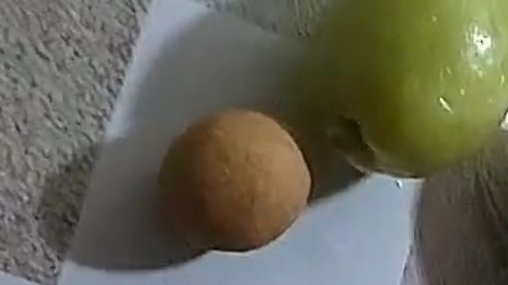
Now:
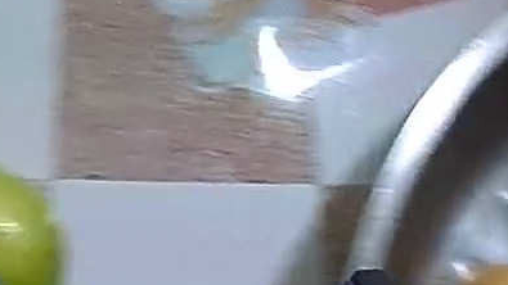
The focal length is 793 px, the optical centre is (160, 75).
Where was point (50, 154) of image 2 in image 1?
out of view
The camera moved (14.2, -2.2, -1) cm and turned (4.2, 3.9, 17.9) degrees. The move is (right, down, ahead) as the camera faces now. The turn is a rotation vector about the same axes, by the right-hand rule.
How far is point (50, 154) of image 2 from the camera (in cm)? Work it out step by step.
In image 1: out of view, so can't triangulate
Depth by eye ≈ 19.0 cm
